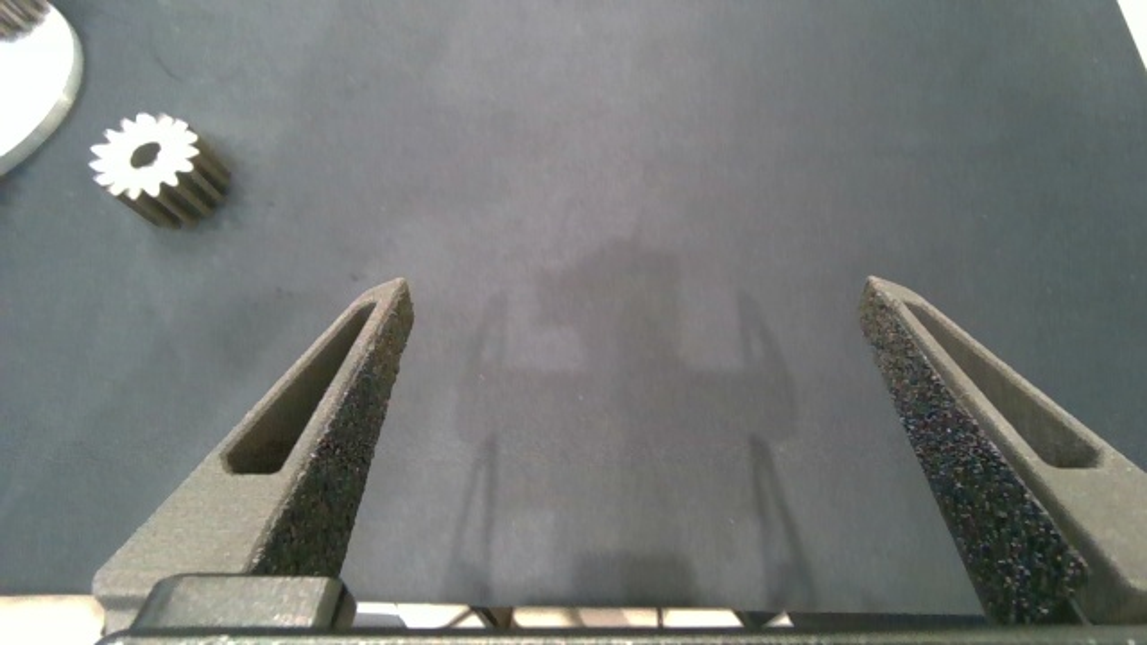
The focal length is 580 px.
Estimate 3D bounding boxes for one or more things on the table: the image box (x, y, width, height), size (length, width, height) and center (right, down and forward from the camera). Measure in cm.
1. metal pinion gear: [90, 113, 139, 115]; [4.3, 4.1, 2.6]; [-17.8, -6.5, 25.8] cm

